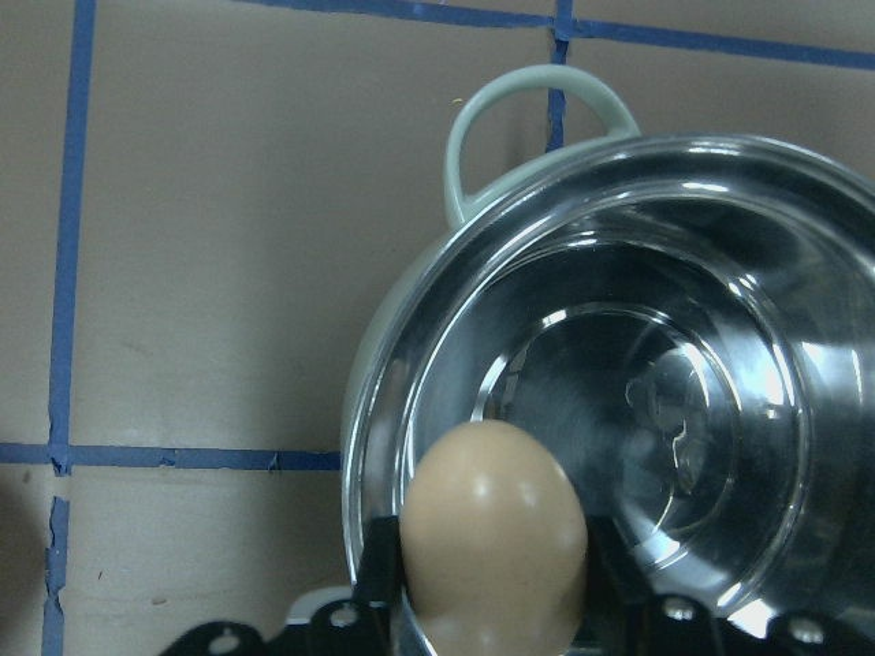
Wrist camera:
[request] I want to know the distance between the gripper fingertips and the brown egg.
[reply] Around 0.030 meters
